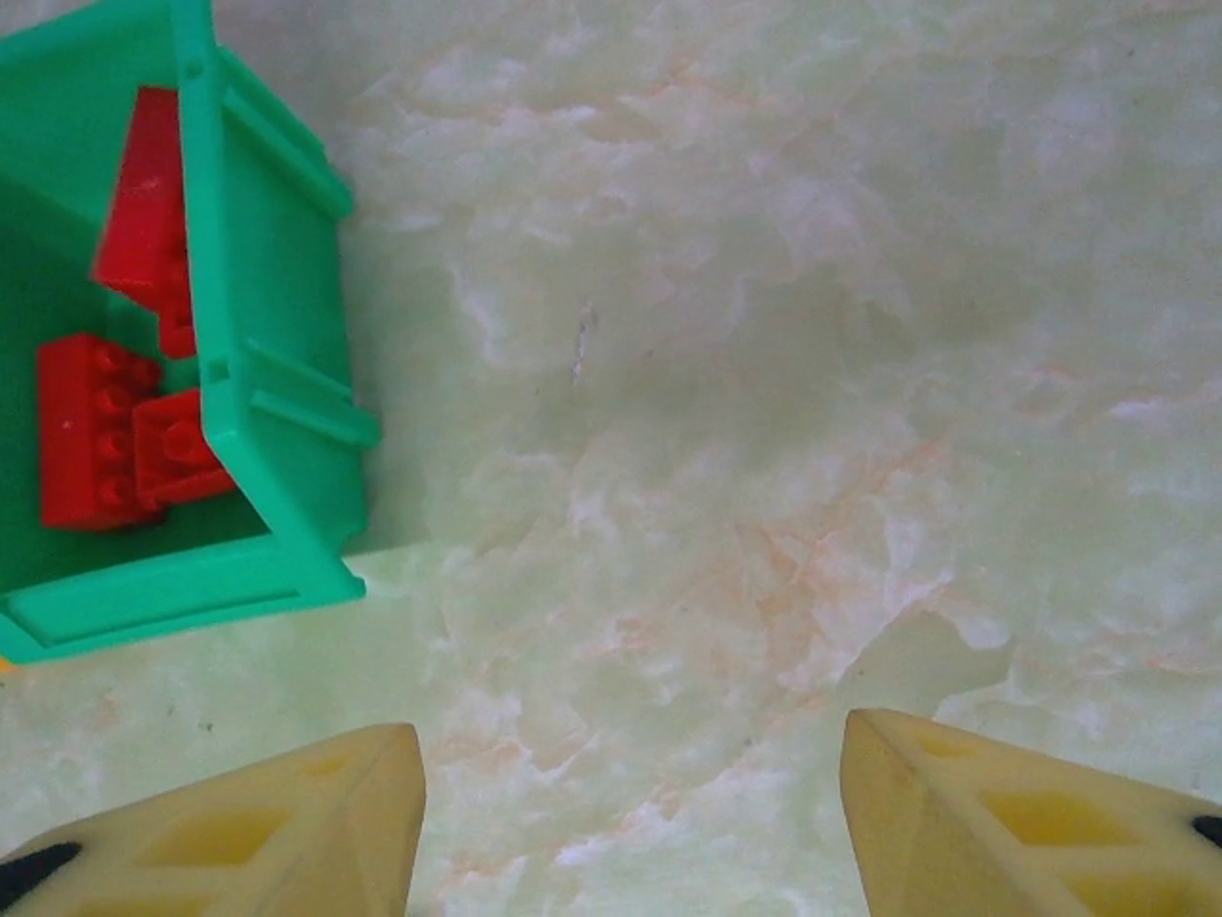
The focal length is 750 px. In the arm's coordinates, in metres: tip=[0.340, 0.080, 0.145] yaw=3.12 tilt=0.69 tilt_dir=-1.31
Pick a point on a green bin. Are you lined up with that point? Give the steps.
Green bin: pixel (249, 553)
Spot straight below the gripper: (730, 677)
Gap right in the picture: about -0.129 m
Gap up in the picture: about 0.037 m
Picture right, in the arm's axes = (cos(yaw), sin(yaw)) = (cos(3.12), sin(3.12)) = (-1.000, 0.022)
Picture up, in the arm's axes = (-sin(yaw), cos(yaw)) = (-0.022, -1.000)
Move = gap right * picture right + gap up * picture up = -0.129 * (-1.000, 0.022) + 0.037 * (-0.022, -1.000) = (0.128, -0.040) m
Target = tip + move = (0.340, 0.080) + (0.128, -0.040) = (0.468, 0.040) m
Length of the move = sqrt(0.128^2 + (-0.040)^2) = 0.134 m
Lined up (within 0.02 m)? 0.134 >= 0.02, so no
